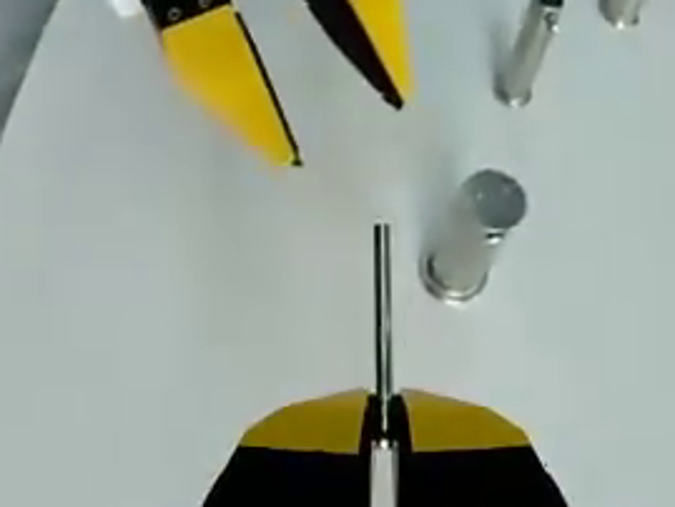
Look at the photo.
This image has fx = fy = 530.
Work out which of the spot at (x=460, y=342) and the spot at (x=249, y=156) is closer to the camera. The spot at (x=460, y=342) is closest.
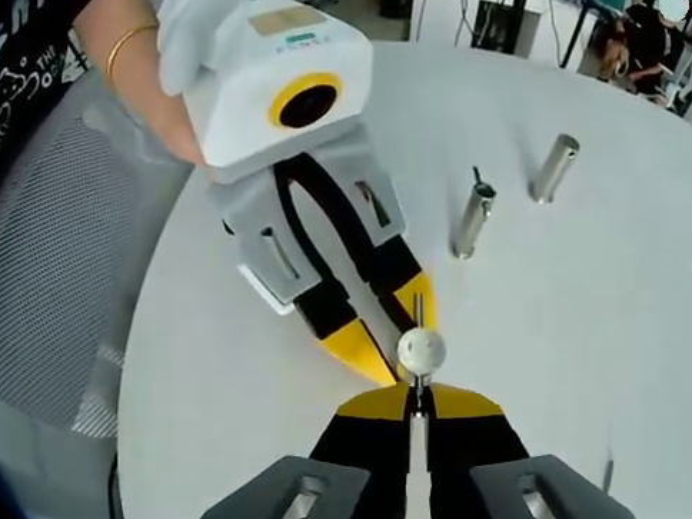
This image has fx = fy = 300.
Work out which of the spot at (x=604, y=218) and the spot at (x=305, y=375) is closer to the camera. The spot at (x=305, y=375) is closest.
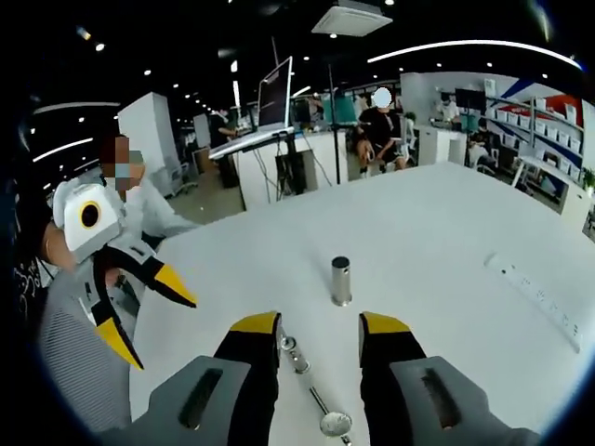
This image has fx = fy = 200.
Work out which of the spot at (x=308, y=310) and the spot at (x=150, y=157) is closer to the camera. The spot at (x=308, y=310) is closest.
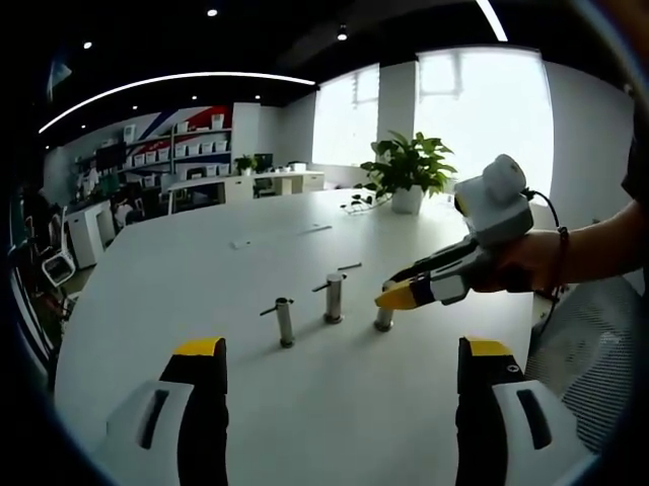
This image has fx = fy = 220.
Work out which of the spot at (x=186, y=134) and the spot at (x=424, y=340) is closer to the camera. The spot at (x=424, y=340) is closest.
